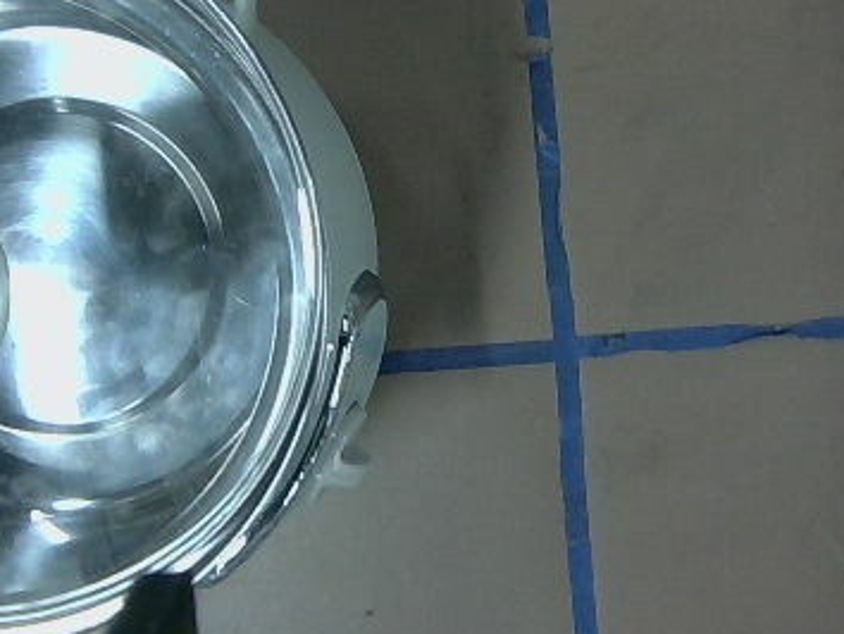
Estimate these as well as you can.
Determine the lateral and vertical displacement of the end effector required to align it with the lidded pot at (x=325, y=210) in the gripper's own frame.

left 0.050 meters; up 0.029 meters

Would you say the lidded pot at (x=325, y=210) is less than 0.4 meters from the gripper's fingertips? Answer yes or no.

yes

